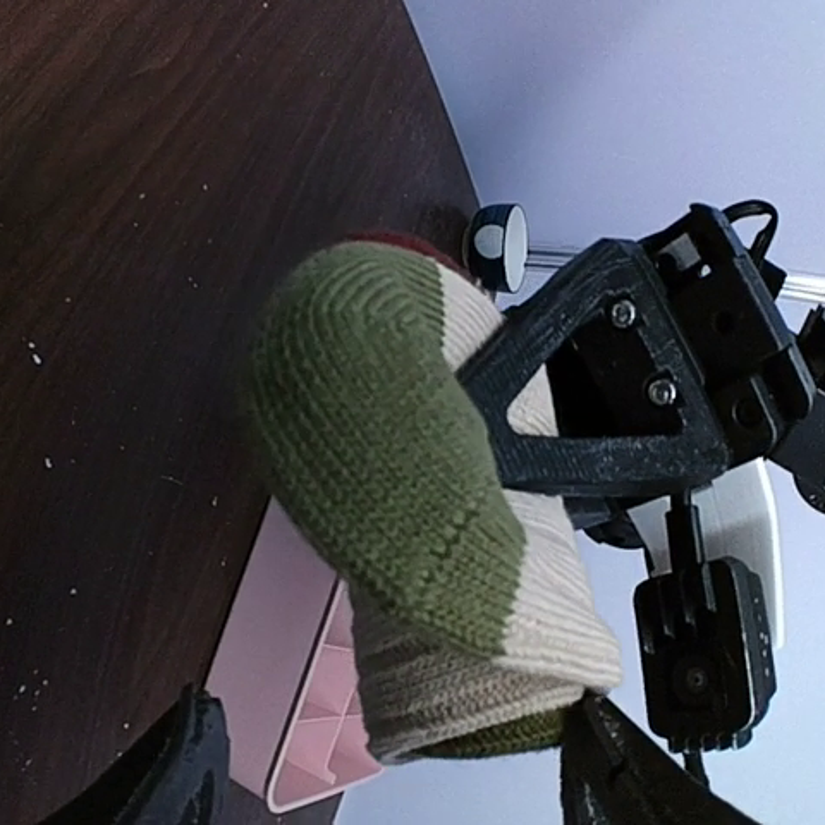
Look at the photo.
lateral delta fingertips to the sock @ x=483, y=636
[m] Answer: 0.01 m right.
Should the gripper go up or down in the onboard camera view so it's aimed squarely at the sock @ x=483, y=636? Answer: Up.
